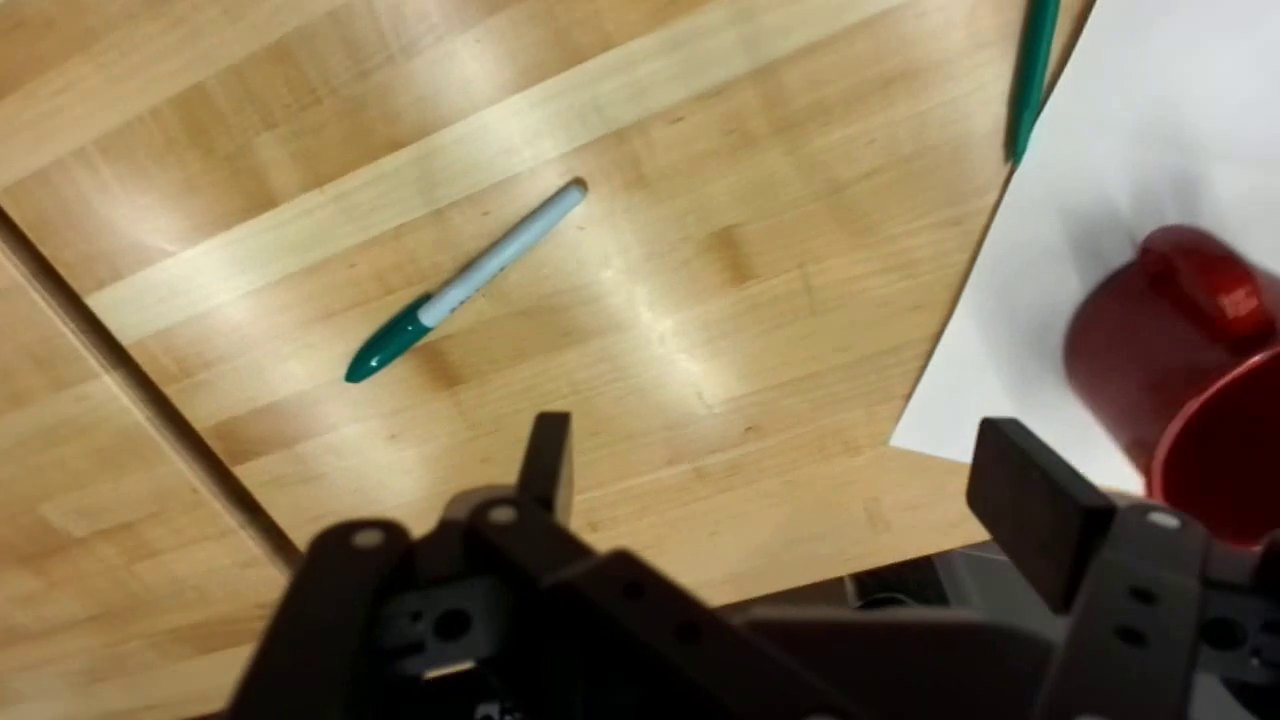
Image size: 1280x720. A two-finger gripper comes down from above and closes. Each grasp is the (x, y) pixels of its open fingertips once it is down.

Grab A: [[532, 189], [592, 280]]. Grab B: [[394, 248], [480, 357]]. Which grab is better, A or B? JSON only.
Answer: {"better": "B", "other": "slips"}

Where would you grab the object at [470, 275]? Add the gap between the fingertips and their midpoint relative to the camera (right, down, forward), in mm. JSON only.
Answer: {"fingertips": [[429, 259], [487, 318]], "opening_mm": 34, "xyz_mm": [-76, -30, 305]}

